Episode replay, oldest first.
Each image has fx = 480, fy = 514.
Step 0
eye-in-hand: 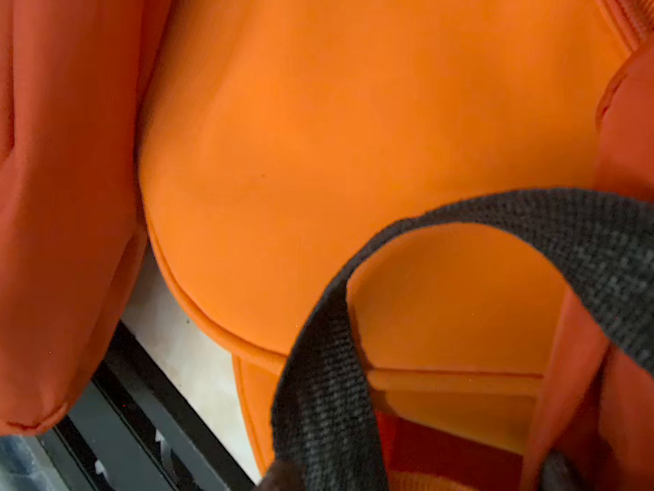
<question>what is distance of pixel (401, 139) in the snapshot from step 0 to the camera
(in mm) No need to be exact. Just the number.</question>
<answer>127</answer>
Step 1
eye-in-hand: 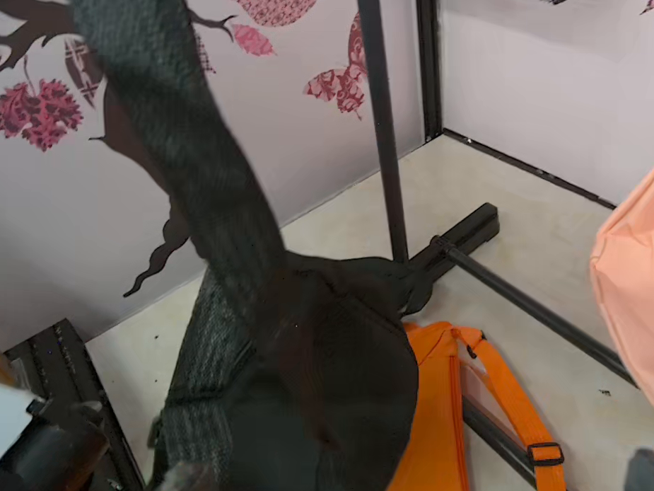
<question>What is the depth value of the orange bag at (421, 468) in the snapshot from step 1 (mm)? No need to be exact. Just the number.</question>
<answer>459</answer>
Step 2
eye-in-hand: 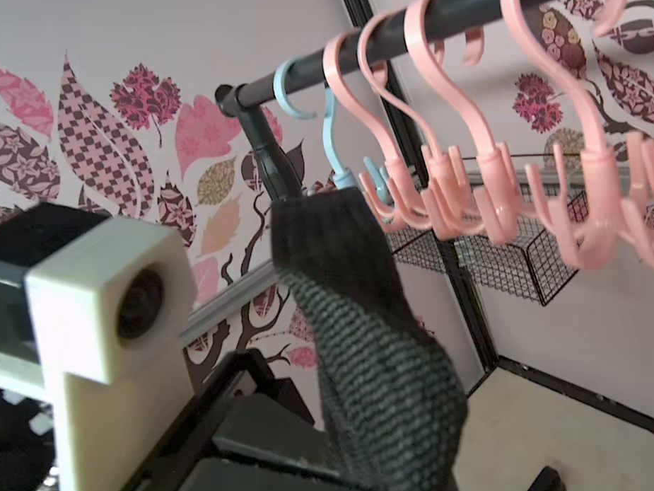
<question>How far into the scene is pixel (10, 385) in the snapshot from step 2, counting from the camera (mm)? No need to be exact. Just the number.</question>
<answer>150</answer>
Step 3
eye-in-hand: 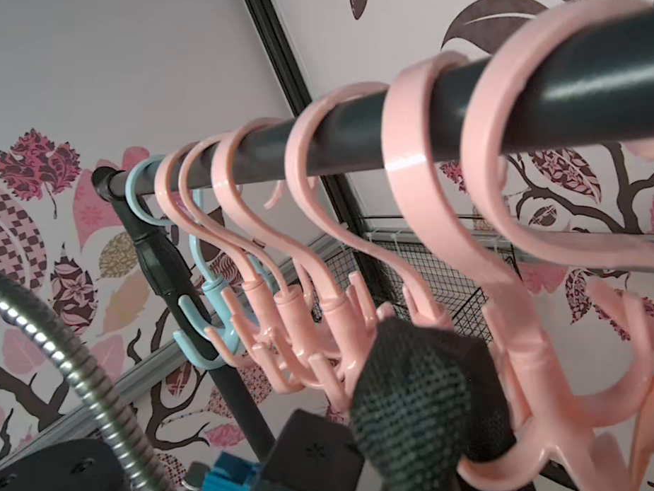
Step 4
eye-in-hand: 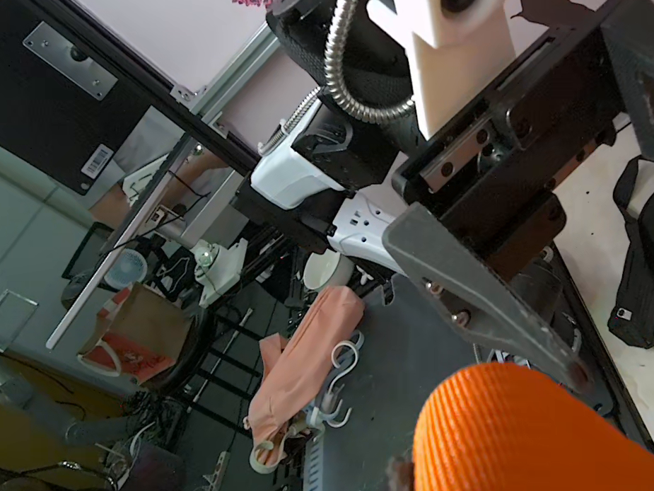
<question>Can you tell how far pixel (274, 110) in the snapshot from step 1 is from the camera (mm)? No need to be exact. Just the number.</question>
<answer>800</answer>
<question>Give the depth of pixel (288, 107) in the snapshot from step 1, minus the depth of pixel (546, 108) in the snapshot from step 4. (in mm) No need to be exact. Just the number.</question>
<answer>629</answer>
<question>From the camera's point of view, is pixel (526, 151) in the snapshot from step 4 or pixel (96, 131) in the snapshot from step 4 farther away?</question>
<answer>pixel (96, 131) in the snapshot from step 4</answer>
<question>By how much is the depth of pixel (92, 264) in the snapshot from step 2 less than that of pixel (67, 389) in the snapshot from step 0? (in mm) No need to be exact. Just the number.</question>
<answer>49</answer>
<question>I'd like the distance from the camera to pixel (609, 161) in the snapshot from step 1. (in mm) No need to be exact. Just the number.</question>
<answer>706</answer>
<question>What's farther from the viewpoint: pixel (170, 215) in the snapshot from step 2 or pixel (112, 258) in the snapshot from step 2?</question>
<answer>pixel (170, 215) in the snapshot from step 2</answer>
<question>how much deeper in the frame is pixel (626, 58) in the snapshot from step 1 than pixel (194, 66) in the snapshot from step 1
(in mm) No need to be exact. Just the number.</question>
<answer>479</answer>
